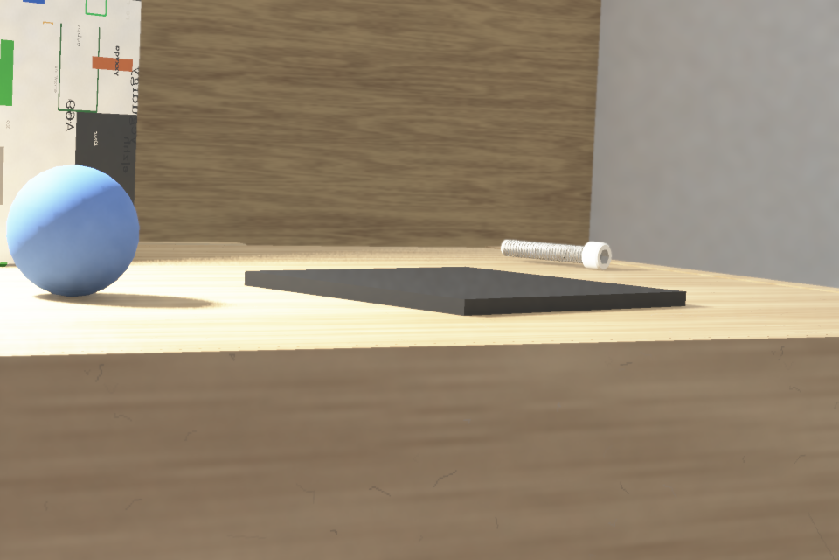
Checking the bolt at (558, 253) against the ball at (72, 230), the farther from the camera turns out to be the bolt.
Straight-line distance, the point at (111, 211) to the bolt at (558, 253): 23.7 centimeters.
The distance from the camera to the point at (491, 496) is 40.7 centimeters.
